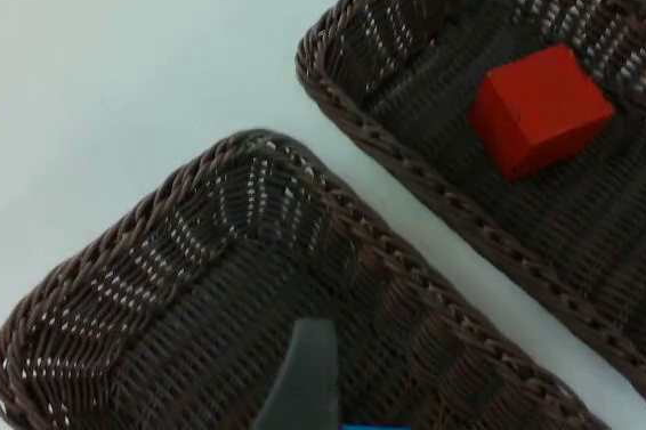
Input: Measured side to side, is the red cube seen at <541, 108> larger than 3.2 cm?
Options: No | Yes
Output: Yes
